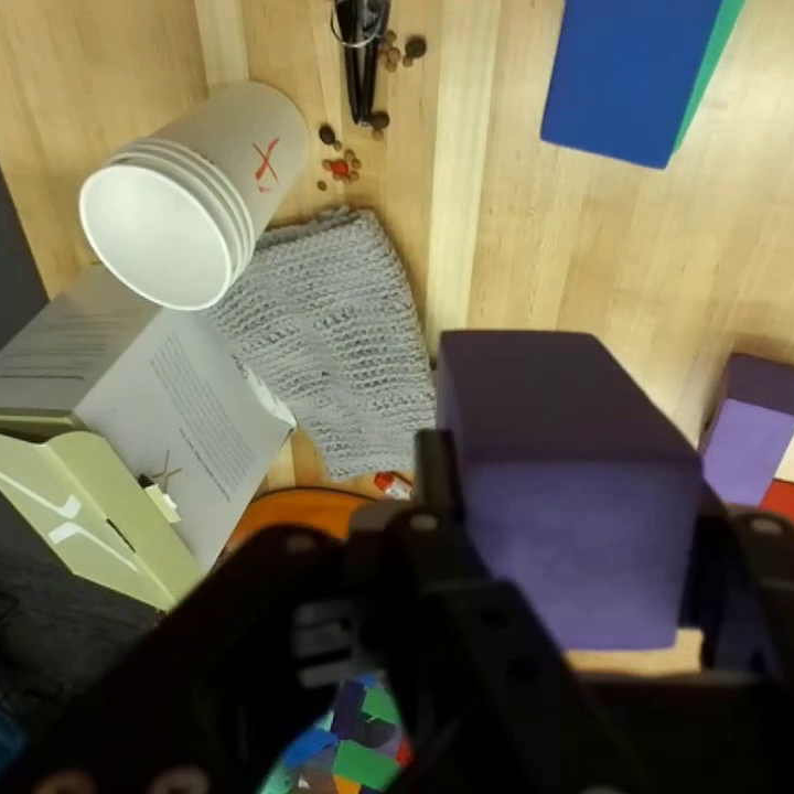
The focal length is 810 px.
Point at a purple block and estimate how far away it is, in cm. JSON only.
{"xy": [578, 561], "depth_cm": 13.1}
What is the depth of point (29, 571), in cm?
327.9
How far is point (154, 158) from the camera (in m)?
0.353
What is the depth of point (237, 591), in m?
0.106
